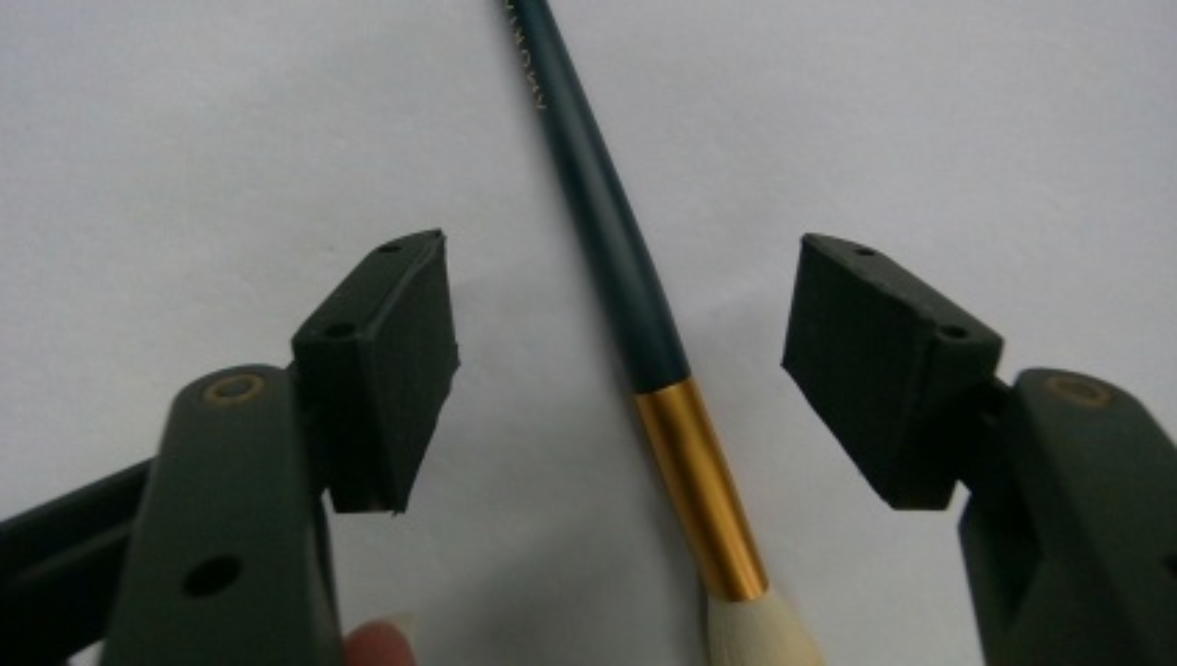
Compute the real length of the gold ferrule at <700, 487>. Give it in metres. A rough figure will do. Maybe 0.05 m.
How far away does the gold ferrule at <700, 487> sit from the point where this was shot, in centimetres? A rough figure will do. I'd estimate 12 cm.
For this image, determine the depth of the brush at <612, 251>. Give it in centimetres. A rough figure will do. It's roughly 12 cm from the lens.
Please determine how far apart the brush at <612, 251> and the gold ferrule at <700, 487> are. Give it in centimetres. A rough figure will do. Looks like 5 cm.
